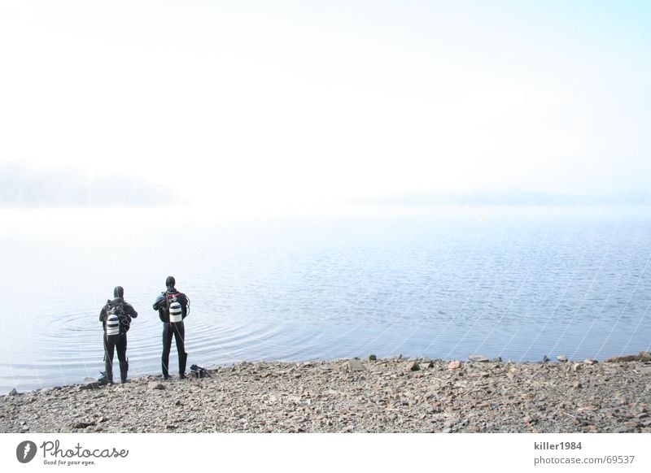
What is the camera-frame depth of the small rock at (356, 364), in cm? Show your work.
Opposite edges: (347, 365), (364, 365)
Real span across the line of sight ≈ 23.5 cm
Apparent span = 364 - 347 = 17 px
Focal length ≈ 560 px
Distance from the camera = focal length · real span / apparent span = 560 · 23.5 / 17 = 774.1 cm
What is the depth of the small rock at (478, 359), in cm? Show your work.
Opposite edges: (468, 359), (489, 359)
Real span across the line of sight ≈ 31.2 cm
Apparent span = 489 - 468 = 21 px
Distance from the camera = focal length · real span / apparent span = 560 · 31.2 / 21 = 832.0 cm
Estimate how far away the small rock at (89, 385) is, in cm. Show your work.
Opposite edges: (78, 387), (100, 385)
Real span across the line of sight ≈ 28.0 cm
Apparent span = √((100 - 78)² + (387 - 385)²) = 22 px
Distance from the camera = focal length · real span / apparent span = 560 · 28.0 / 22 = 712.7 cm
